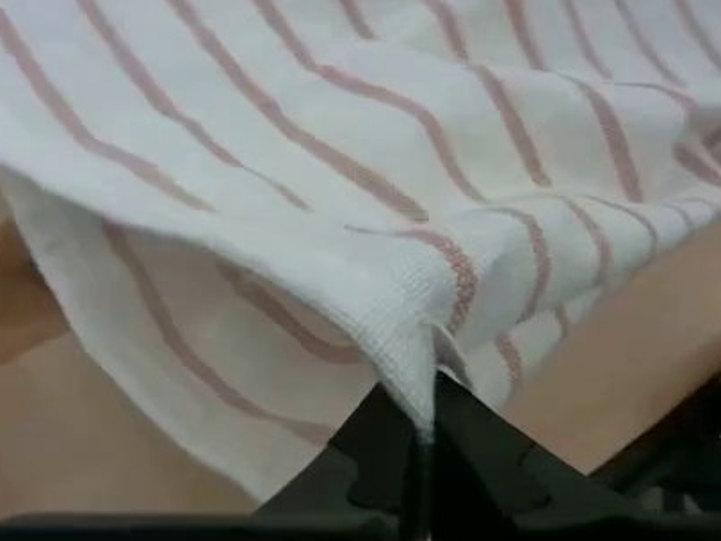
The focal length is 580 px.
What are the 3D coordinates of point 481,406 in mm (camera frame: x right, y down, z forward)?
(18, 21, 86)

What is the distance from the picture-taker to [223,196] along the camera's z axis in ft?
0.671

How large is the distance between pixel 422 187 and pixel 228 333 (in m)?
0.092

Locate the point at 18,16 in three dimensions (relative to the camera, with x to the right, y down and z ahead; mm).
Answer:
(-129, -95, 219)

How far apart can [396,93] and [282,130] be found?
0.161ft

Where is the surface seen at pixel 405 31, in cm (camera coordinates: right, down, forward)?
(1.9, -10.2, 24.9)

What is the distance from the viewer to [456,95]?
239 mm

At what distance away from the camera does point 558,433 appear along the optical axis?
0.243m

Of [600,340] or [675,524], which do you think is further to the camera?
[600,340]

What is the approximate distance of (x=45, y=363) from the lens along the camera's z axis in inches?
7.96

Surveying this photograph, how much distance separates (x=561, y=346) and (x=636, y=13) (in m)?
0.173

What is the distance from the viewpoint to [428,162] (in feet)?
0.752

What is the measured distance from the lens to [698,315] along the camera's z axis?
0.894 ft

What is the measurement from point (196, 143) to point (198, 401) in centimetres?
9.5

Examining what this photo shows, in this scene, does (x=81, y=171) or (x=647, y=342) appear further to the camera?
(x=647, y=342)

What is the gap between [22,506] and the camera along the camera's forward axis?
19.1 centimetres

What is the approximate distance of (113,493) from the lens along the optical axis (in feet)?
0.650

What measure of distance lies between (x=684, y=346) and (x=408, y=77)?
0.177m

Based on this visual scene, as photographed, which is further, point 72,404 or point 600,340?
point 600,340

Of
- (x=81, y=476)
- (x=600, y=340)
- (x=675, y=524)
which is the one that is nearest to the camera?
(x=675, y=524)

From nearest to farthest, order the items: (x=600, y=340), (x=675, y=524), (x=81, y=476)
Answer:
(x=675, y=524) → (x=81, y=476) → (x=600, y=340)

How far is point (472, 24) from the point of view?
25.7cm

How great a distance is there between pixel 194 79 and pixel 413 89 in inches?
3.40
